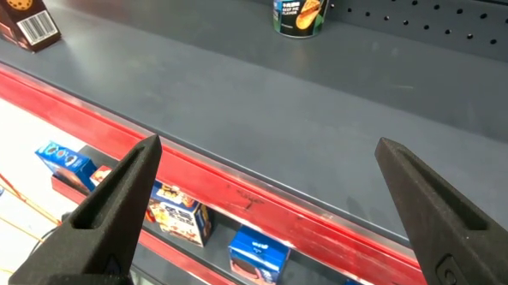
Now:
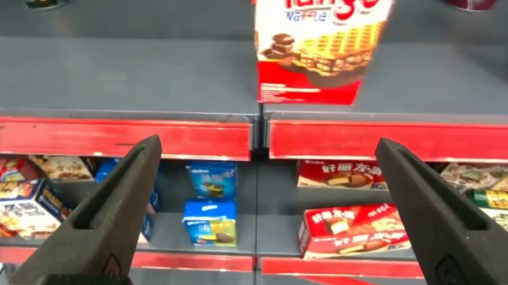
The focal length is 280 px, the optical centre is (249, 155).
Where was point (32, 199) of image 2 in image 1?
[192, 213]
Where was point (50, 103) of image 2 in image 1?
[302, 177]
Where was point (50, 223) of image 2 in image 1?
[192, 232]
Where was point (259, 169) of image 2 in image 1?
hidden
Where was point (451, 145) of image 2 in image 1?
out of view
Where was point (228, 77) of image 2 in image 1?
out of view
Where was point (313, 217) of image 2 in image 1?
out of view
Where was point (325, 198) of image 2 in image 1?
out of view
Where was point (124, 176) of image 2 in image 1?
on the gripper
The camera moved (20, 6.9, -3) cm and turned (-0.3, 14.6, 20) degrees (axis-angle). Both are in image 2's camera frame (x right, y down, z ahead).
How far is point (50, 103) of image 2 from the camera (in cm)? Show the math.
Match in image 1: (302, 177)
Lens distortion: small
With the camera's turn undone = (302, 177) rotated by (0.3, -14.6, -20) degrees = (235, 168)
Shift in x = 235 - 50 = 185 px
Pixels from centre = 235 - 249 = -14 px
Depth = (focal length * move right - pixels from centre * move ahead) / shift = (280 * 20 - (-14) * (-3)) / 185 = (5600 - 42) / 185 = 5558 / 185 = 30.0 cm
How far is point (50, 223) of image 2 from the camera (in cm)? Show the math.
Match in image 1: (192, 232)
Lens distortion: small
With the camera's turn undone = (192, 232) rotated by (0.3, -14.6, -20) degrees = (147, 265)
Shift in x = 147 - 50 = 97 px
Pixels from centre = 147 - 249 = -102 px
Depth = (focal length * move right - pixels from centre * move ahead) / shift = (280 * 20 - (-102) * (-3)) / 97 = (5600 - 306) / 97 = 5294 / 97 = 54.6 cm
